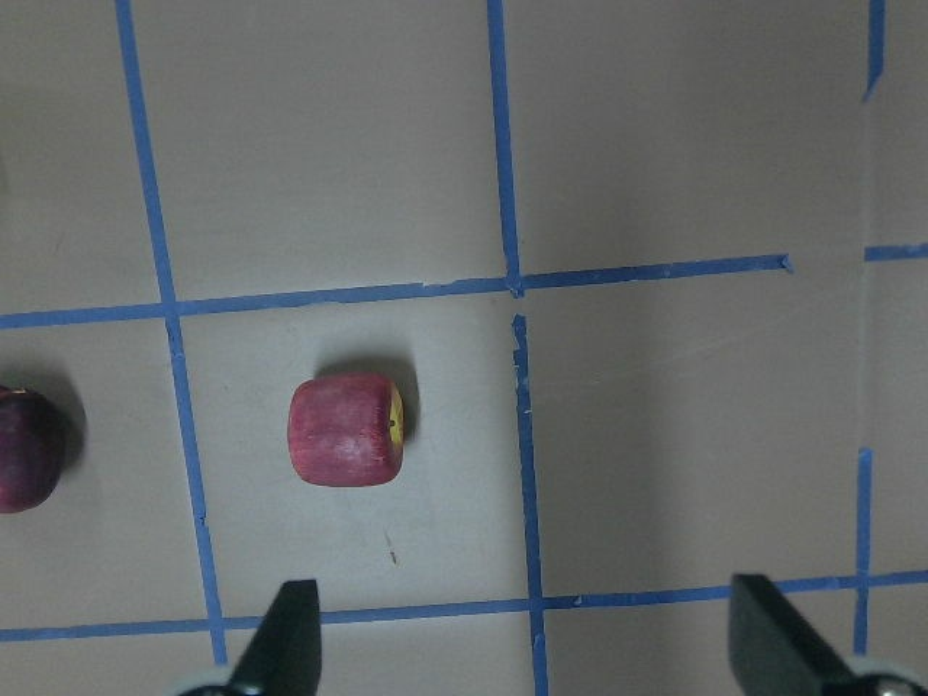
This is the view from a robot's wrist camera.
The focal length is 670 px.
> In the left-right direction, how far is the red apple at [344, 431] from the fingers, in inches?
3.6 in left.
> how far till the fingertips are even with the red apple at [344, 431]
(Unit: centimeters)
25.3 cm.
